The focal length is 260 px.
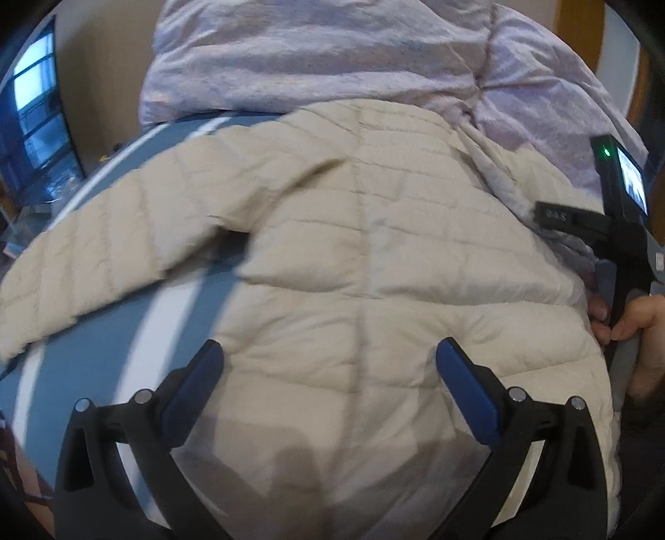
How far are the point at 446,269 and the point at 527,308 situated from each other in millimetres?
65

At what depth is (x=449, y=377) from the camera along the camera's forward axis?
0.091 meters

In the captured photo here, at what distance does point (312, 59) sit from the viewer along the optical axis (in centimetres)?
29.2

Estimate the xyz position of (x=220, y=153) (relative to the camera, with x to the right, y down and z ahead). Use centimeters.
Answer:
(-9.9, -10.5, 19.6)

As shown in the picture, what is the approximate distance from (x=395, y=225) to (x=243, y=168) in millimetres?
122

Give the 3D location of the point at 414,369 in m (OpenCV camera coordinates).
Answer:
(0.037, 0.044, 0.105)

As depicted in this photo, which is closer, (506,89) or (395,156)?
(395,156)

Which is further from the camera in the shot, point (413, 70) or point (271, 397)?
point (413, 70)

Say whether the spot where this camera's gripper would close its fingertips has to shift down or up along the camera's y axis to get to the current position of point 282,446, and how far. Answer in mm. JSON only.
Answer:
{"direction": "down", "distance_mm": 34}

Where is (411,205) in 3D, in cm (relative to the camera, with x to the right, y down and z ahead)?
(5.7, -4.7, 17.2)

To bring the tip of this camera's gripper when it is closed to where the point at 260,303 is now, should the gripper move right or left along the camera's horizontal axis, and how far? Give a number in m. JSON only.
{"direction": "left", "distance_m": 0.034}

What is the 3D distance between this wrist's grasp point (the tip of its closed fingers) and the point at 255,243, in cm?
7.0

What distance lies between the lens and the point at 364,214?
162mm

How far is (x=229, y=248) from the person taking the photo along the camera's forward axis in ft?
0.553

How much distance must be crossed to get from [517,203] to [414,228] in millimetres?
126

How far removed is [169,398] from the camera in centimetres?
6.1

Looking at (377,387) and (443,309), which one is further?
(443,309)

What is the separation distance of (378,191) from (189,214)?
0.134 m

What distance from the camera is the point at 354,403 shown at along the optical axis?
0.096m

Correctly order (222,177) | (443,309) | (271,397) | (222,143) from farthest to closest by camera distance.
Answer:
(222,143), (222,177), (443,309), (271,397)

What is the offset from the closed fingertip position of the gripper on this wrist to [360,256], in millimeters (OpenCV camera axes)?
(16, -43, 10)

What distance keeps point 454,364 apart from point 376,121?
281mm

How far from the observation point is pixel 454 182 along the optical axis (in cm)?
20.2

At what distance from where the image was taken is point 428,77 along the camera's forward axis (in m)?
0.298

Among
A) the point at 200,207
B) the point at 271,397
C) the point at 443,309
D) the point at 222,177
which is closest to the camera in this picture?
the point at 271,397

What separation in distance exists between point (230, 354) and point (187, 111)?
1.483 ft

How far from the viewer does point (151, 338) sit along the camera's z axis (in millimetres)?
123
